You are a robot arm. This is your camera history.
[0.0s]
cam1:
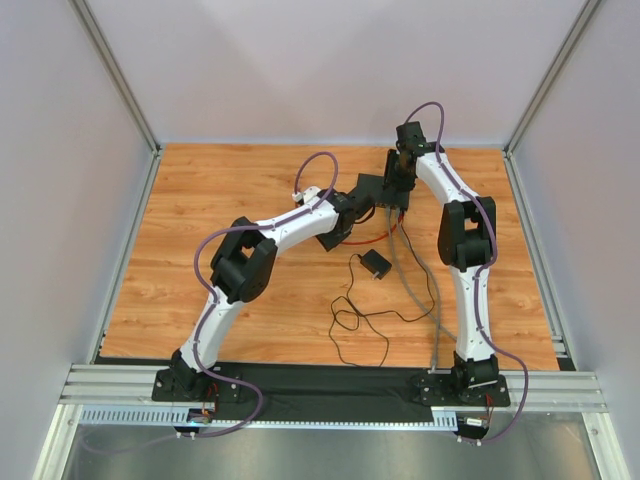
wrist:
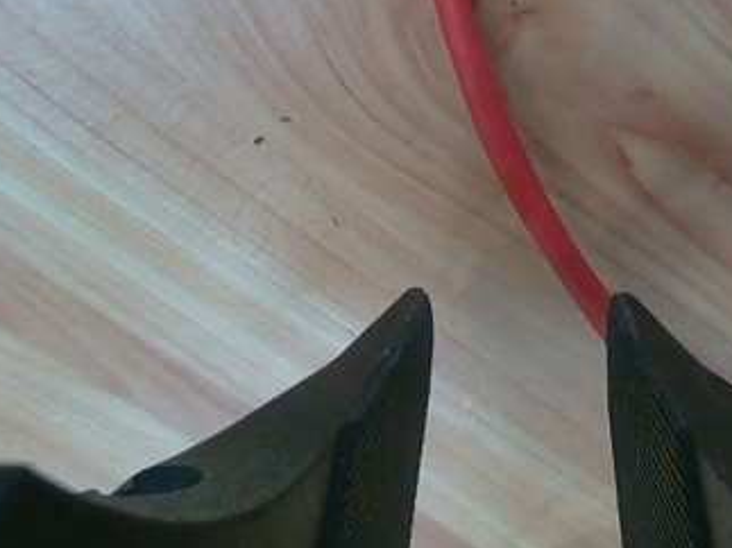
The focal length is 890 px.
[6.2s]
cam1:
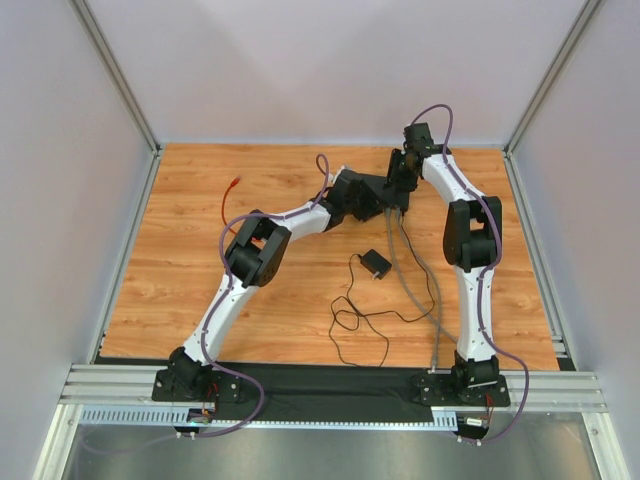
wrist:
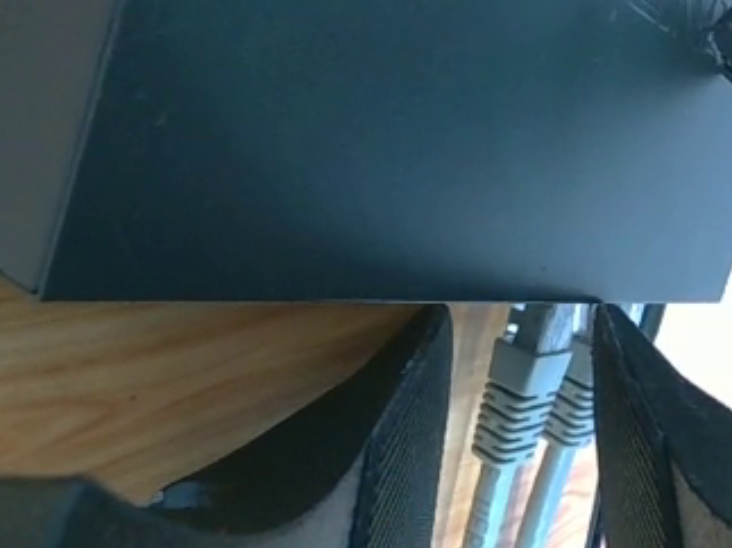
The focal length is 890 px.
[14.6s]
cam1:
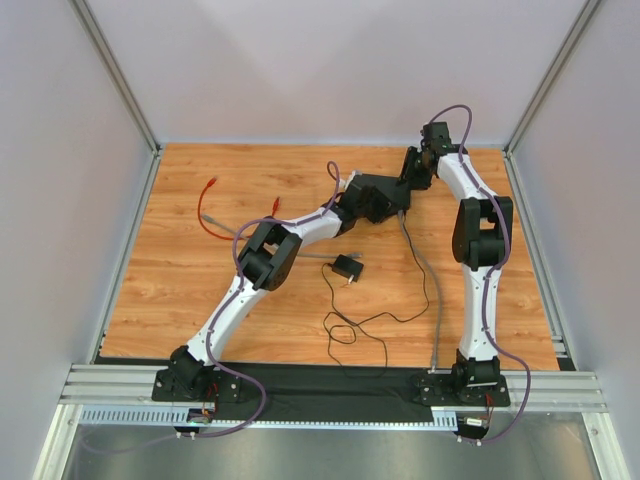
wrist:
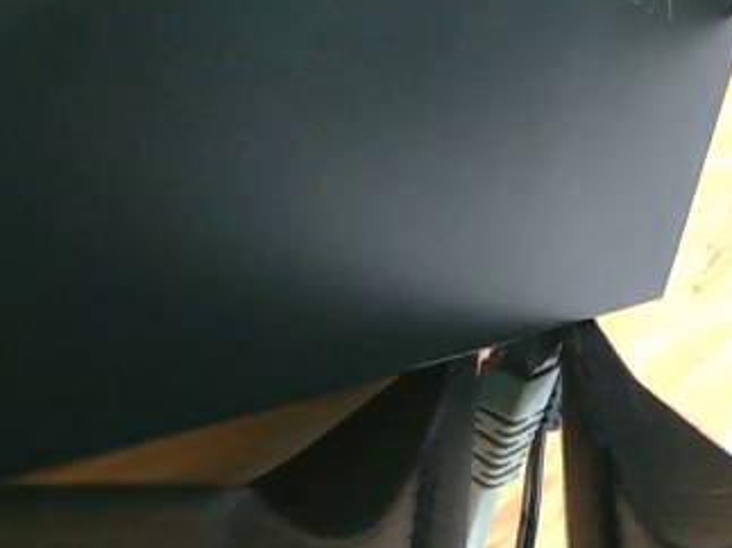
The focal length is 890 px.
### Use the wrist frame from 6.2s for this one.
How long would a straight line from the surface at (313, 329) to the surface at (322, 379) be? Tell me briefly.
roughly 1.0 cm

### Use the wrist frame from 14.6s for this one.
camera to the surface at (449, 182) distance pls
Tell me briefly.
It's 8.2 cm away.

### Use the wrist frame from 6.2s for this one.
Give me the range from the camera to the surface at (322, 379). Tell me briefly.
The depth is 13.8 cm.

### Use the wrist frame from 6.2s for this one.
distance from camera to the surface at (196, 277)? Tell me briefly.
It's about 8.0 cm away.

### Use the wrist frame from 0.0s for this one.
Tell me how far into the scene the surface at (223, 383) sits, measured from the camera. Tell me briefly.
The camera is 17.5 cm from the surface at (223, 383).

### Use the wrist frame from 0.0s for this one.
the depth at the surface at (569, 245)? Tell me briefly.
Estimated at 15.7 cm.

